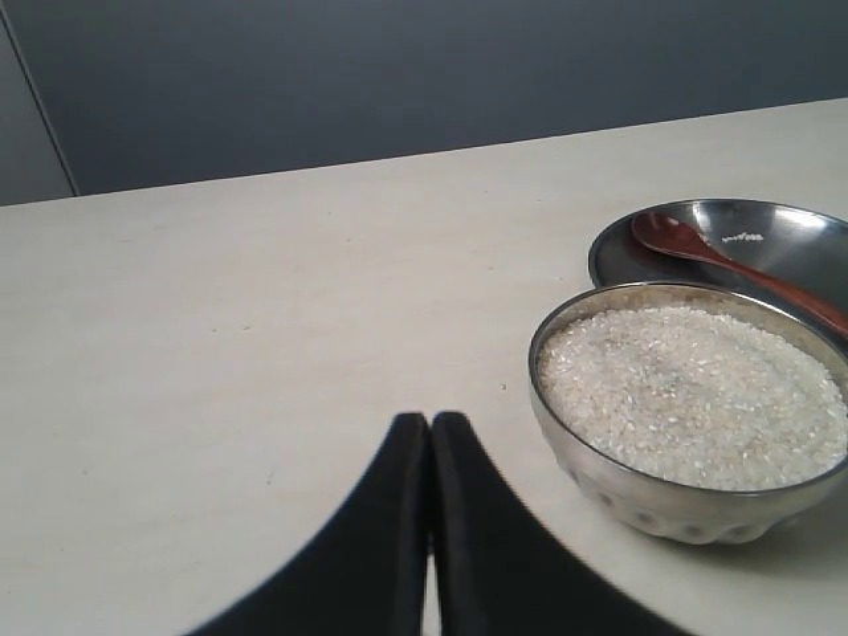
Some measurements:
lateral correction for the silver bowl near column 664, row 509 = right
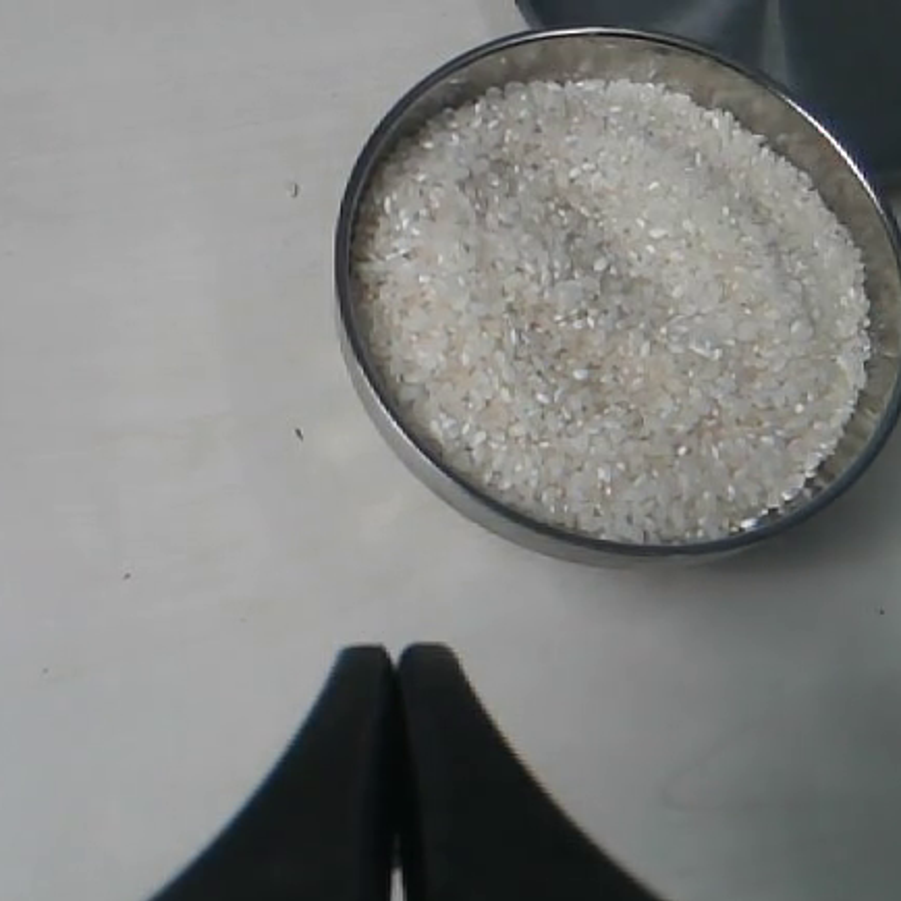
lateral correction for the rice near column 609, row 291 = right
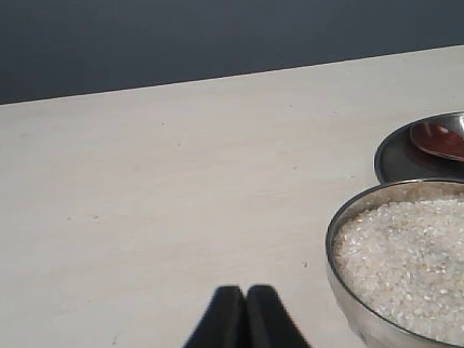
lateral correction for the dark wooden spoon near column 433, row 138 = right
